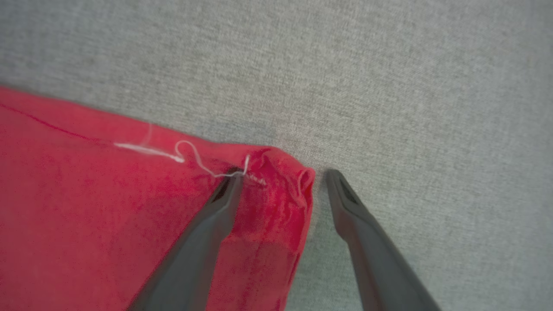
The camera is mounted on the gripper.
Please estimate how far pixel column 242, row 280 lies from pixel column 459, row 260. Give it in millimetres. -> approx. 118 millimetres
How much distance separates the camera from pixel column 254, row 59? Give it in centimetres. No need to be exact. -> approx. 9 centimetres
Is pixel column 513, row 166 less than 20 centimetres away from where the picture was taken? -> yes
